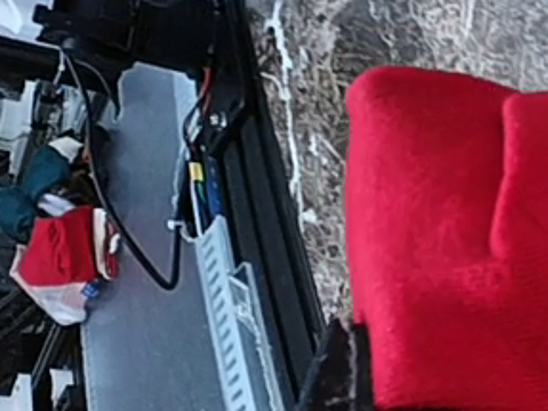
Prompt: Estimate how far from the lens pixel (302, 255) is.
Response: Approximately 14.8 inches

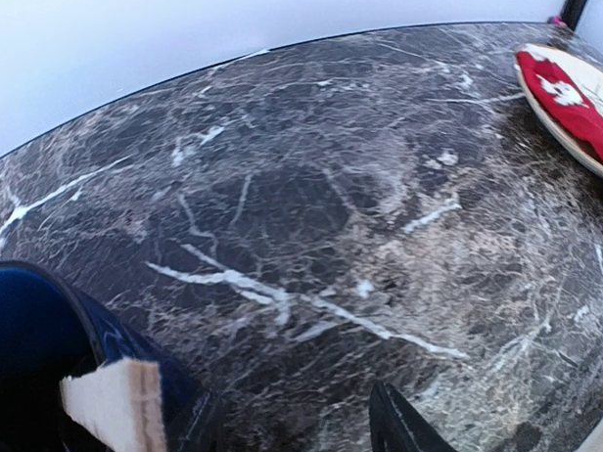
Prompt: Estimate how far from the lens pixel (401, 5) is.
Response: Approximately 12.4 inches

